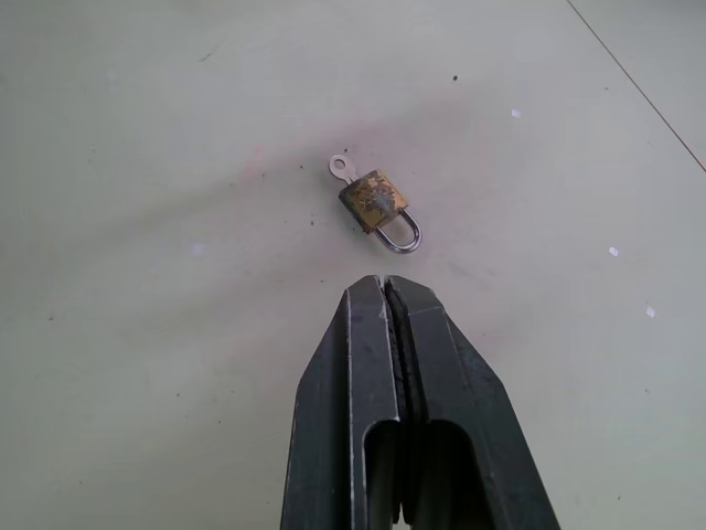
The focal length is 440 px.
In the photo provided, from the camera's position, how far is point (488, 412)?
61mm

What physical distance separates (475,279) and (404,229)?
4.0cm

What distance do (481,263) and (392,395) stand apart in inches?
5.99

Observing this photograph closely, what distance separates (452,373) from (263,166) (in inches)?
6.14

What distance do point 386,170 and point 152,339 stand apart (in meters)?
0.126

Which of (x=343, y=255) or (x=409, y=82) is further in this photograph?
(x=409, y=82)

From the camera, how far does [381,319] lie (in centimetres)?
7.4

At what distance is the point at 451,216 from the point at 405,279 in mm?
131

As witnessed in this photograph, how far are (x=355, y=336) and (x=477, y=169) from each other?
174 millimetres

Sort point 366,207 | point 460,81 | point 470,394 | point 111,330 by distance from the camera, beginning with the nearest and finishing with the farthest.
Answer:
1. point 470,394
2. point 111,330
3. point 366,207
4. point 460,81

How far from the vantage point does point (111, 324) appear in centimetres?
15.9

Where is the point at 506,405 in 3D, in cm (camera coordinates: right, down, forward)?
(2.3, 2.0, 6.2)

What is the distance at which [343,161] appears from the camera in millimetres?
206

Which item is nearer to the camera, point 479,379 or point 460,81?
point 479,379

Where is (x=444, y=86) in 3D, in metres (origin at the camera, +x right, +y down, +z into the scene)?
(0.052, -0.096, 0.237)

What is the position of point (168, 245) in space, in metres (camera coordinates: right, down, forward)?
(-0.072, -0.007, 0.175)

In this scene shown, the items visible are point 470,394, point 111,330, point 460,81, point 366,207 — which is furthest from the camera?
point 460,81

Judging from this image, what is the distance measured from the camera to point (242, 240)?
0.599 ft

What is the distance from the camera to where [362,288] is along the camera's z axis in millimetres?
85

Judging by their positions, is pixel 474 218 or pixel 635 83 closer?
pixel 474 218

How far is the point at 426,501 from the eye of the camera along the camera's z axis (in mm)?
64

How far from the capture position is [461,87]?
239mm

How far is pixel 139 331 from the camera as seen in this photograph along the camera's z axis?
0.159m
